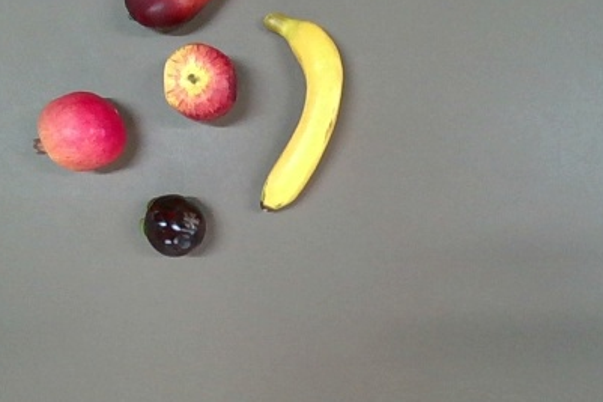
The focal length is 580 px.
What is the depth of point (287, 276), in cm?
61.2
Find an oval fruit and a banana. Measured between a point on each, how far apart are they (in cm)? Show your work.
Oval fruit: pixel (81, 134), depth ~ 53.6 cm
Banana: pixel (313, 45), depth ~ 54.9 cm
Difference across the image ~ 23.0 cm
Depth difference = 54.9 - 53.6 = 1.3 cm
Total distance = sqrt(difference across the image**2 + depth difference**2) = sqrt(23.0**2 + 1.3**2) = 23.0 cm
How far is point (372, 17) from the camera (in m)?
0.58
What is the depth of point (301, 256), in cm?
60.9
